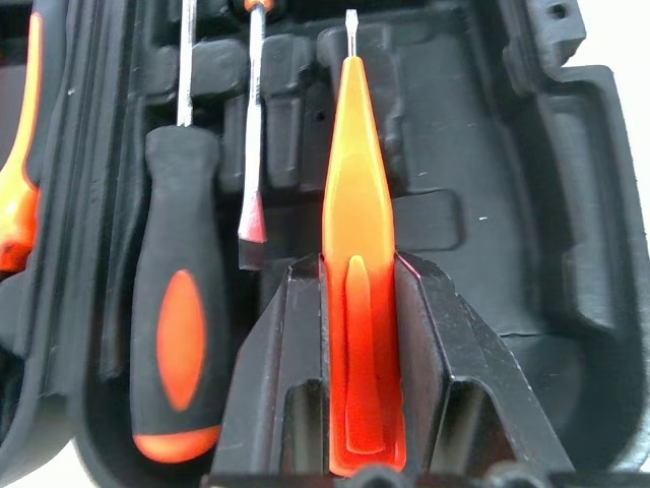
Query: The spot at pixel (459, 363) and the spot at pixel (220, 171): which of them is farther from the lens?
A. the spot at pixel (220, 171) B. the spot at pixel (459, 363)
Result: A. the spot at pixel (220, 171)
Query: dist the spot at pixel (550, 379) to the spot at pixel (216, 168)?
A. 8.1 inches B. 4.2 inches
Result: B. 4.2 inches
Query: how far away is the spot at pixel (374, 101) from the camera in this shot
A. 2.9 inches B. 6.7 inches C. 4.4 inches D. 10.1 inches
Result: C. 4.4 inches
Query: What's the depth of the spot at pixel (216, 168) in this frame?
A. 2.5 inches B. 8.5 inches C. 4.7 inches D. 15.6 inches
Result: C. 4.7 inches
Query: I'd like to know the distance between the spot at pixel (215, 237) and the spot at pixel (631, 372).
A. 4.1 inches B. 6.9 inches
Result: A. 4.1 inches
